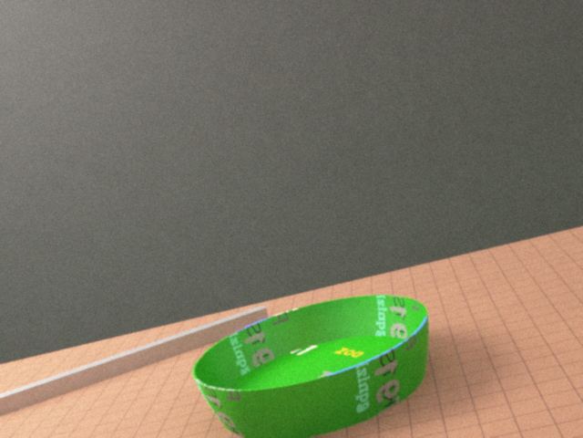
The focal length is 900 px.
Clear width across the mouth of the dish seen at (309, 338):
0.119 m
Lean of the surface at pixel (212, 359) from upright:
10°
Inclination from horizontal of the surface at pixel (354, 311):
78°
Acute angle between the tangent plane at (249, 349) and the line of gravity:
15°
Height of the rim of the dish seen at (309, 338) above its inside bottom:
0.022 m
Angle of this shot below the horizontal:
10°
